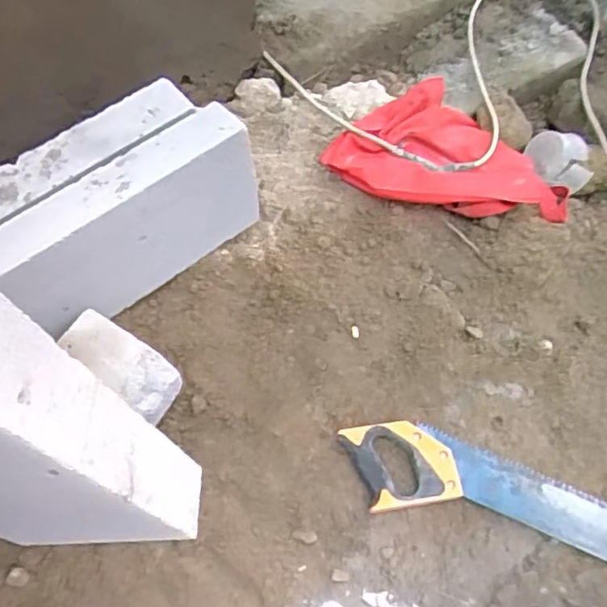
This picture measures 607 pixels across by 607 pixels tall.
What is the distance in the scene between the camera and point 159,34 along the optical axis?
101.0 centimetres

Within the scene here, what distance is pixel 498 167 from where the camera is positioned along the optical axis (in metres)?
1.081

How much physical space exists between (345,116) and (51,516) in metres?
0.828

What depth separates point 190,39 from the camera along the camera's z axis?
39.50 inches

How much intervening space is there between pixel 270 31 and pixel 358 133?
0.289m

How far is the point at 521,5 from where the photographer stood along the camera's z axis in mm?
1246

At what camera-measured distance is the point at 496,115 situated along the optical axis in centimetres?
112.1

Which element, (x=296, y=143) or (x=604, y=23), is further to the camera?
(x=604, y=23)

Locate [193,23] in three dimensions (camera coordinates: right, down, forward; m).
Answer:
(-0.177, -0.451, 0.978)

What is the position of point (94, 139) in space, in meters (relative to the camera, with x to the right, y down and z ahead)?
(-0.296, -0.233, 0.862)

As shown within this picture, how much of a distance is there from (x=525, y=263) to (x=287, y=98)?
51.5 centimetres

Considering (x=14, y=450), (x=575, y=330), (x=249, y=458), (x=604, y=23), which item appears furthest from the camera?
(x=604, y=23)

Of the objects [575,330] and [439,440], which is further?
[575,330]

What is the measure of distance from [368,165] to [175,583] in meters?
0.701

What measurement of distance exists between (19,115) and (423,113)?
26.67 inches

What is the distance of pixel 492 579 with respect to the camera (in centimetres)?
75.5

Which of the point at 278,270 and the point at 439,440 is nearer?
the point at 439,440

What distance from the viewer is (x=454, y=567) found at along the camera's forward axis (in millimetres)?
765

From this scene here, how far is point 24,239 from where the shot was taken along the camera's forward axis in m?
0.769

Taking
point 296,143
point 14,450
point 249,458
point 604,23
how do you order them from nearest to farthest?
point 14,450, point 249,458, point 296,143, point 604,23

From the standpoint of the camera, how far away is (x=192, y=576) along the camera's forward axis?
76.3 cm

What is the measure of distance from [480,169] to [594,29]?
49.3cm

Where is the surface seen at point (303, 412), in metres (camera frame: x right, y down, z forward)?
(-0.001, 0.151, 0.845)
